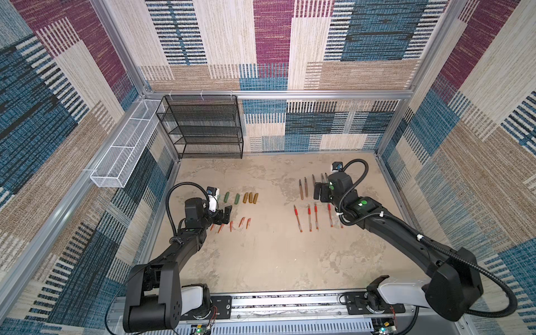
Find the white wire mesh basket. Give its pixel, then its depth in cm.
(114, 168), 71.9 cm
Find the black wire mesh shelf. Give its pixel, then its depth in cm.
(200, 126), 111.3 cm
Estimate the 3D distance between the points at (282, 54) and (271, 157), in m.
0.534
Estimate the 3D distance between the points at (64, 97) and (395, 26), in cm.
109.2
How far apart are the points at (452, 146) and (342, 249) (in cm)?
55.9
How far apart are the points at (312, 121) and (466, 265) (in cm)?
85.3
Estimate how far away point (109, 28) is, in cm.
73.8
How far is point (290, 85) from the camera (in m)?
0.955
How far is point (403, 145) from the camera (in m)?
1.050
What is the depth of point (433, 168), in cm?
85.7
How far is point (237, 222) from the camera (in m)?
0.957
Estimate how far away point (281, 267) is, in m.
0.838
